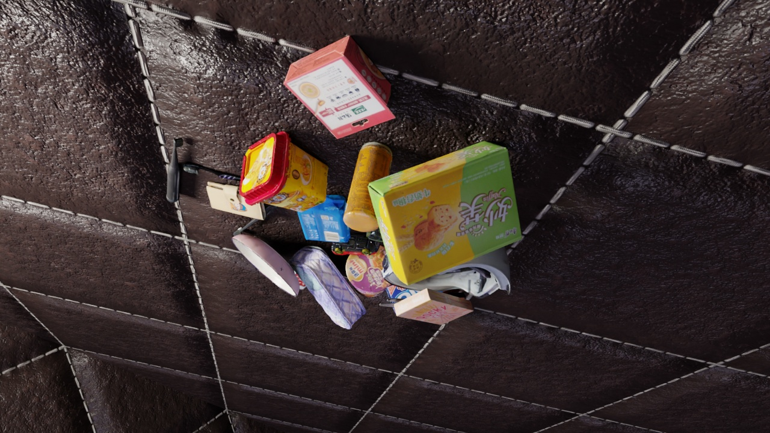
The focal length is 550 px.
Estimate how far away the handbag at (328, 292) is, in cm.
125.0
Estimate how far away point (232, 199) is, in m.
1.114
